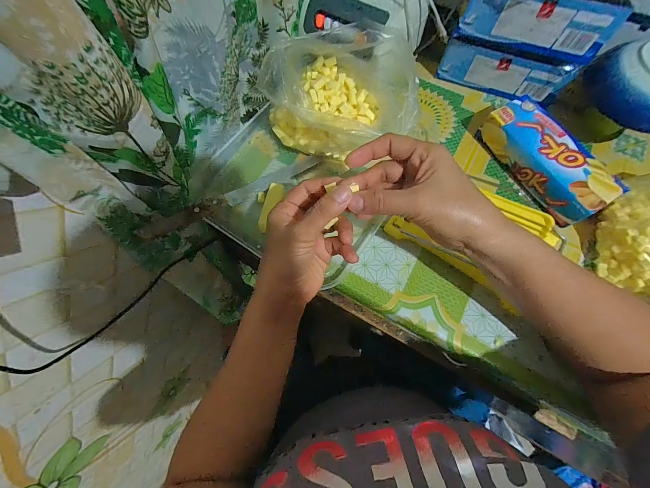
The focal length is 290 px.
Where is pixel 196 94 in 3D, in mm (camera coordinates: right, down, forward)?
(-131, -152, 294)

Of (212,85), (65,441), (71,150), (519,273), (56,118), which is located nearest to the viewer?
(56,118)

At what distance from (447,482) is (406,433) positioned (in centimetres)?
4.4

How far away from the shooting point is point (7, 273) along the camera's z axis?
235 millimetres

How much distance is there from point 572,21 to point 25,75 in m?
0.528

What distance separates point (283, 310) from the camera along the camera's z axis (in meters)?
0.270

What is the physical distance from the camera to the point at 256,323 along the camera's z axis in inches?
10.57

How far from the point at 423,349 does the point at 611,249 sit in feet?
0.826

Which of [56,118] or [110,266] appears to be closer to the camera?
[56,118]

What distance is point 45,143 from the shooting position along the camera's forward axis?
19.5 cm

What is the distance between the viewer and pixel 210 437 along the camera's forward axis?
0.906 feet

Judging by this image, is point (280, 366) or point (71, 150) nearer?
point (71, 150)

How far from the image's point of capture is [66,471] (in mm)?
414

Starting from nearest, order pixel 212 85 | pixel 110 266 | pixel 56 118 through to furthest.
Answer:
1. pixel 56 118
2. pixel 212 85
3. pixel 110 266

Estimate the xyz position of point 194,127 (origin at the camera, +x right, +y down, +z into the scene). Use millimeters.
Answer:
(-146, -129, 322)

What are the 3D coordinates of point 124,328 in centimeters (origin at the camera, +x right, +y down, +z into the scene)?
(-27.4, 11.5, 39.4)

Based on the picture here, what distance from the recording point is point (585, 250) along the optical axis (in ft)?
1.207

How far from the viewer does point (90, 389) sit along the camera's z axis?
0.389m

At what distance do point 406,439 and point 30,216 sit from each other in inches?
14.03

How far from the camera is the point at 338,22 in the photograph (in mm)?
399

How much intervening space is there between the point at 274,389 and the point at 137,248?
8.98 inches

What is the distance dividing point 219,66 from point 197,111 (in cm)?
5.8

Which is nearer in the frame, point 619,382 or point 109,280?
point 619,382
